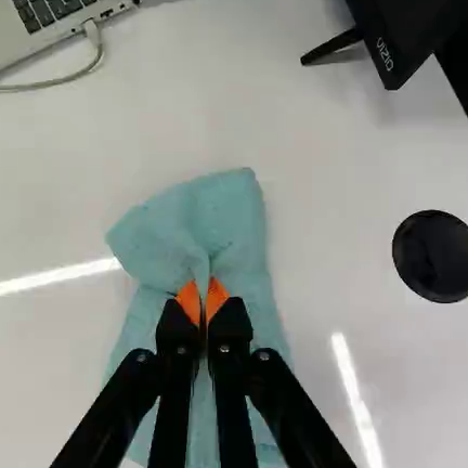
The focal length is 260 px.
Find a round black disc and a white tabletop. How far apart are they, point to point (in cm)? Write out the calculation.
Round black disc: at (439, 259), depth ≈ 24.5 cm
White tabletop: at (8, 192), depth ≈ 26.5 cm
Offset across the image ≈ 43.2 cm
Depth offset = 26.5 - 24.5 = 2.0 cm
Distance = sqrt(offset across the image^2 + depth offset^2) = sqrt(43.2^2 + 2.0^2) = 43.2 cm
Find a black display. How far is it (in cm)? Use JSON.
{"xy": [407, 24], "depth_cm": 20.0}
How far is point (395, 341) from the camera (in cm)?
23.4
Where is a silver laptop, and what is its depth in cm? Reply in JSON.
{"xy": [29, 8], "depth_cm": 29.7}
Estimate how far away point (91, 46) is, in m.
0.30
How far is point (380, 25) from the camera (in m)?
0.23
